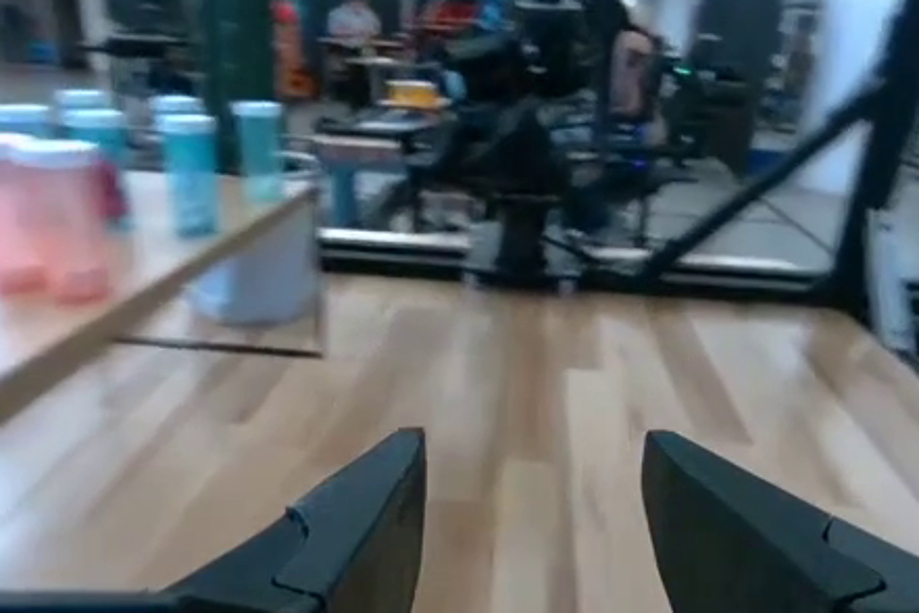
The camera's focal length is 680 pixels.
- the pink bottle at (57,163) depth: 251 millimetres
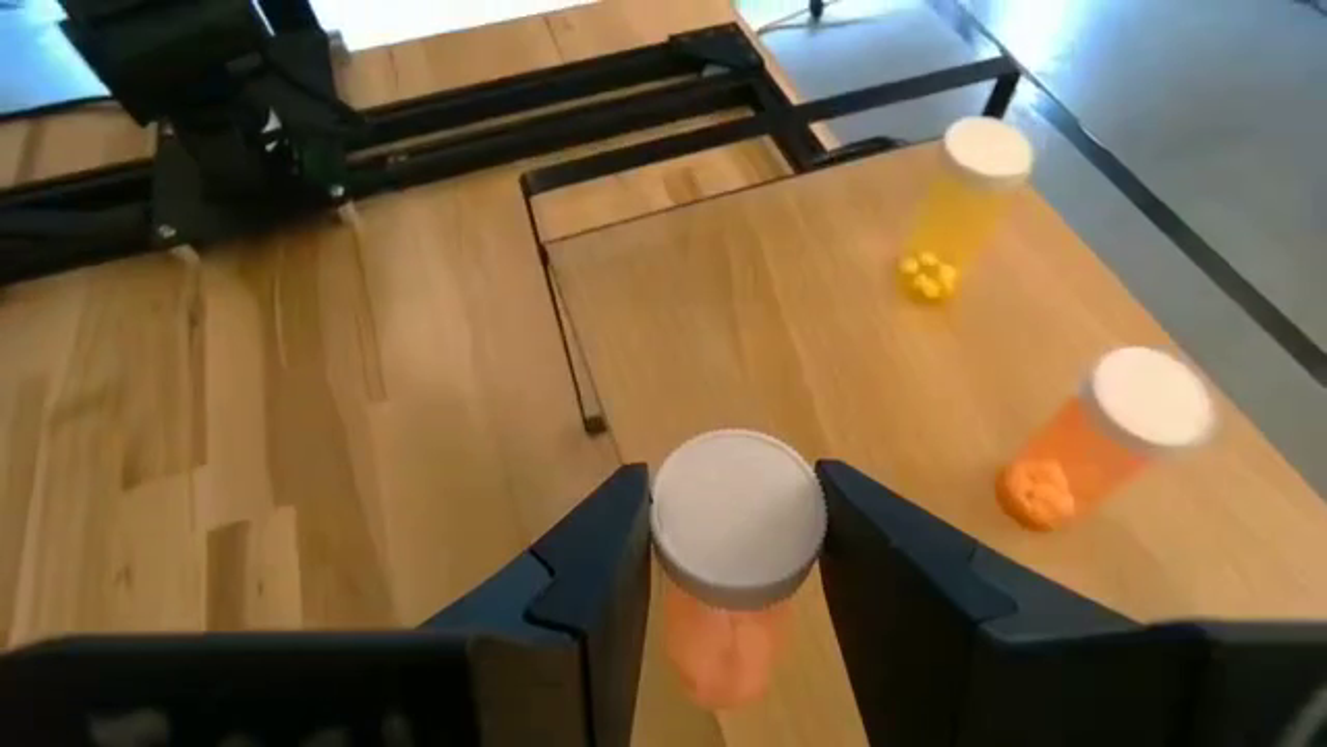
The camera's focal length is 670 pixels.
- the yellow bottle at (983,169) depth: 193 millimetres
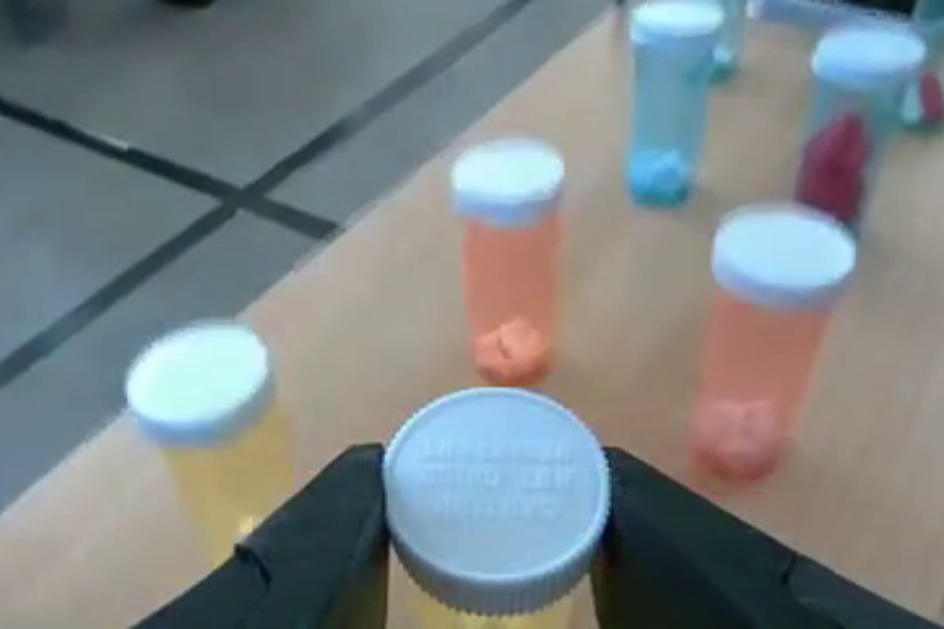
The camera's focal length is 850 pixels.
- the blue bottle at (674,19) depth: 246 millimetres
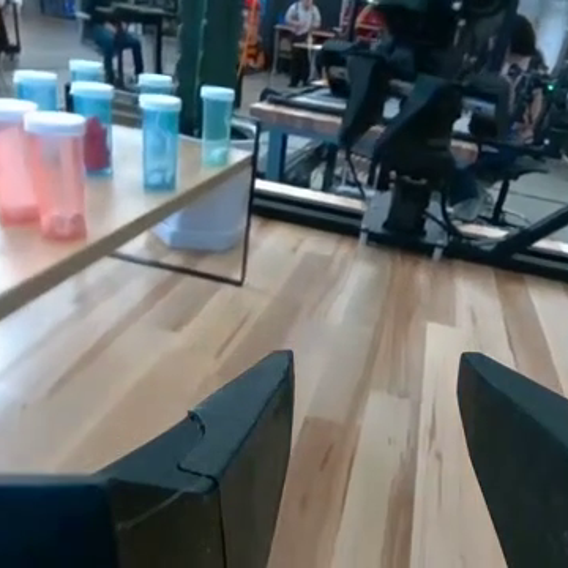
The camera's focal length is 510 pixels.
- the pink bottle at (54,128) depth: 241 millimetres
